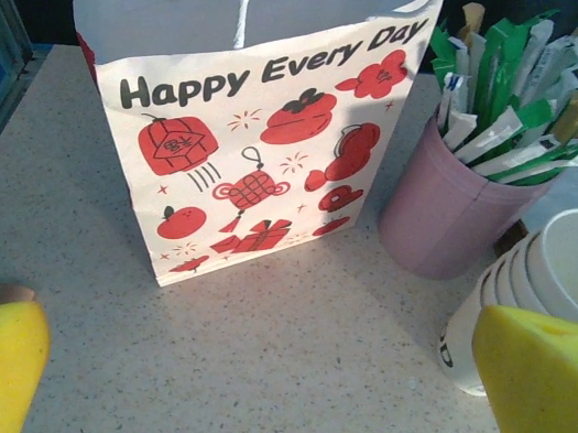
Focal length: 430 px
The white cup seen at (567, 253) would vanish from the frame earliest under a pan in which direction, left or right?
left

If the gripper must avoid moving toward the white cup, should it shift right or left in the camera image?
left

